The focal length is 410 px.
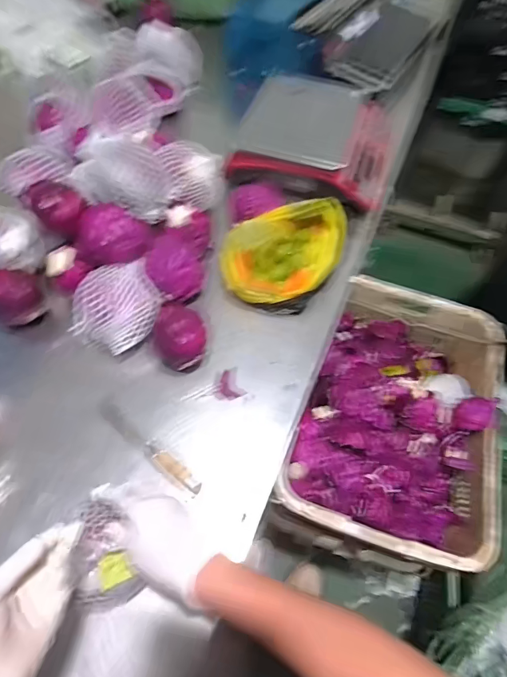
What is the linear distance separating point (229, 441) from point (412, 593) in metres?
0.923

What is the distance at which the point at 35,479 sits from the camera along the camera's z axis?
570mm

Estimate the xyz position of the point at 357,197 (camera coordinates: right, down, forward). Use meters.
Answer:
(0.205, -0.277, 0.803)

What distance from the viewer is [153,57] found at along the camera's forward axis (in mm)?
973

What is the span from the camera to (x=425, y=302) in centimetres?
103.1

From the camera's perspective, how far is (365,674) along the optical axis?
11.42 inches

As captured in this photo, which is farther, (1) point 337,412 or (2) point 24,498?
(1) point 337,412

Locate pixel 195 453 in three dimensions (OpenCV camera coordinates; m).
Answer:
(-0.084, 0.168, 0.597)

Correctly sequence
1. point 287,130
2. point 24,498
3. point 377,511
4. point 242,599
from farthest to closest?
point 287,130, point 377,511, point 24,498, point 242,599

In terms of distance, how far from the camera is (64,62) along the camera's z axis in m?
1.048

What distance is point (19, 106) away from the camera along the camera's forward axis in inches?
40.10

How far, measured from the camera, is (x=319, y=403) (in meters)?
0.860

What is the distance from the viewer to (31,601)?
1.157 ft

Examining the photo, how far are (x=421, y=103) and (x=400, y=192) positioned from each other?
2.142 ft

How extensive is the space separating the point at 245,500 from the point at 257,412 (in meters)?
0.126

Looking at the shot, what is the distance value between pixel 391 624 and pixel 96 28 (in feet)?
5.946

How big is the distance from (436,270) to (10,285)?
1.410 meters

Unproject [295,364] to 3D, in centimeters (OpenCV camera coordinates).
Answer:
(6.9, 4.3, 67.4)

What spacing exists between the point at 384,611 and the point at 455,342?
798mm

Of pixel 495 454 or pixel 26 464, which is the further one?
pixel 495 454

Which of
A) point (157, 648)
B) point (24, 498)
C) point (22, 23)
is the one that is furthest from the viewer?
point (22, 23)

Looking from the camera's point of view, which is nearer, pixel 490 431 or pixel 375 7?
pixel 490 431

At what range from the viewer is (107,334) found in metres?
0.613
